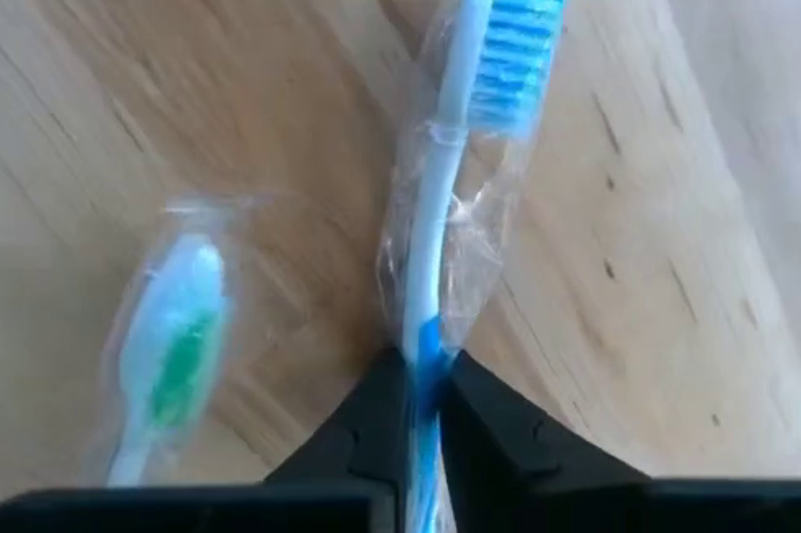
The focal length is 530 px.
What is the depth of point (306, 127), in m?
0.08
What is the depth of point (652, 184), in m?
0.10
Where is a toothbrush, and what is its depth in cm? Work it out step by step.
Location: (174, 335)
Opposite edges: (118, 356), (217, 370)
Span in pixels = √((217 − 118)² + (370 − 356)²) = 100 px
Physical span ≈ 1.6 cm
Depth = focal length × physical span ÷ span in pixels = 530 × 1.6 ÷ 100 = 8.5 cm
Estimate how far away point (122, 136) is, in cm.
7.8
